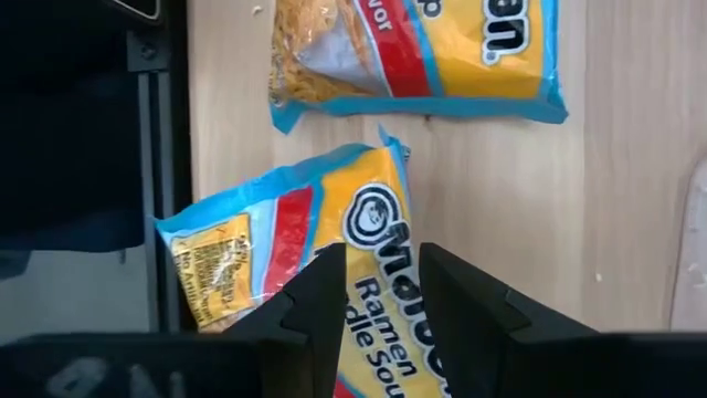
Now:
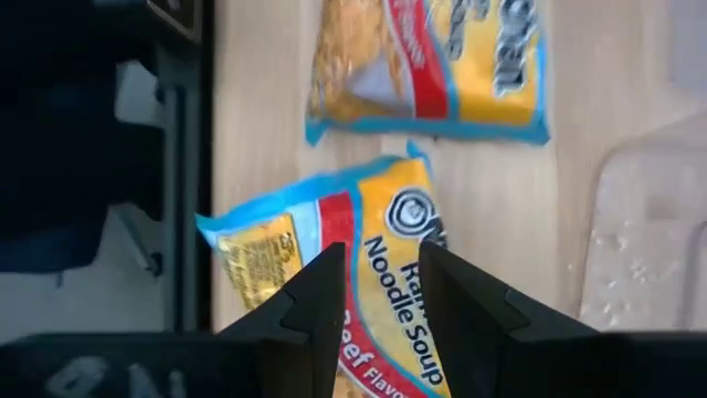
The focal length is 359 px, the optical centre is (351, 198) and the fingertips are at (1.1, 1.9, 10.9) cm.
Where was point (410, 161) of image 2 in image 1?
[379, 151]
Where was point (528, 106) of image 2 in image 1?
[534, 73]
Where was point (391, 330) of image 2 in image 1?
[350, 354]
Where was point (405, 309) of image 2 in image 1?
[364, 331]
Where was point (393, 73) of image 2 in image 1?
[355, 41]
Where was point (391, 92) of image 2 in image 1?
[356, 65]
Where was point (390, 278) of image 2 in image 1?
[346, 294]
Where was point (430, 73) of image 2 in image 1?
[399, 36]
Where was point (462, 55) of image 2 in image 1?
[440, 11]
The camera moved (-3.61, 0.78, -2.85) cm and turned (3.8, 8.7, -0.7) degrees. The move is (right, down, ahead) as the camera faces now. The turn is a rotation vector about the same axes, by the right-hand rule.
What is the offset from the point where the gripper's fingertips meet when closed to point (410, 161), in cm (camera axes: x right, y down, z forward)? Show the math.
In image 1: (379, 151)
Lens distortion: small
Without the rotation = (379, 151) rotated by (-3.8, -8.7, 0.7) degrees = (325, 175)
Shift in x = 325 − 410 = -85 px
Pixels from centre = 325 − 351 = -26 px
Depth = (focal length × move right − pixels from centre × move ahead) ÷ shift = (359 × (-3.61) − (-26) × (-2.85)) ÷ (-85) = (-1295.99 − 74.1) ÷ (-85) = -1370.09 ÷ (-85) = 16.1 cm
Right of the camera = (x − centre x) × depth ÷ focal length = (410 − 351) × 16.1 ÷ 359 = 2.6 cm
Down from the camera = (y − centre y) × depth ÷ focal length = (161 − 198) × 16.1 ÷ 359 = -1.7 cm
From the fingertips = (right, down, depth) − fingertips = (2.6, -1.7, 16.1) − (1.1, 1.9, 10.9) = (1.5, -3.6, 5.2) cm
Would closing now pinch that exact spot? no
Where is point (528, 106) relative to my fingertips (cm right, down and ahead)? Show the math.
In image 1: (534, 73)
Lens distortion: small
Without the rotation = (534, 73) rotated by (-3.8, -8.7, 0.7) degrees = (468, 108)
Shift in x = 468 − 528 = -60 px
Pixels from centre = 468 − 351 = 117 px
Depth = (focal length × move right − pixels from centre × move ahead) ÷ shift = (359 × (-3.61) − 117 × (-2.85)) ÷ (-60) = (-1295.99 − (-333.45)) ÷ (-60) = -962.54 ÷ (-60) = 16.0 cm
Right of the camera = (x − centre x) × depth ÷ focal length = (528 − 351) × 16.0 ÷ 359 = 7.9 cm
Down from the camera = (y − centre y) × depth ÷ focal length = (106 − 198) × 16.0 ÷ 359 = -4.1 cm
From the fingertips = (right, down, depth) − fingertips = (7.9, -4.1, 16.0) − (1.1, 1.9, 10.9) = (6.8, -6.0, 5.1) cm
Would closing now pinch that exact spot? no
